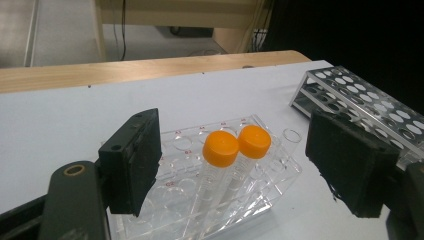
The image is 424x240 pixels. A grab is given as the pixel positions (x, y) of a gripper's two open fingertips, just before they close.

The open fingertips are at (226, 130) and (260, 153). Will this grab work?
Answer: No

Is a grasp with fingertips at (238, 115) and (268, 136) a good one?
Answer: No

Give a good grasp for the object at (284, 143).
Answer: [[259, 146], [296, 170]]

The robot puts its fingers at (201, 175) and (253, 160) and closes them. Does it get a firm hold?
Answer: No

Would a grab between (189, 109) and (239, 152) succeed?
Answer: No

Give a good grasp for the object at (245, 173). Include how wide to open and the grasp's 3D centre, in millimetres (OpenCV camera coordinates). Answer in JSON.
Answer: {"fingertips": [[168, 186], [275, 152]], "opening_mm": 88, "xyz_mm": [12, 33, 154]}

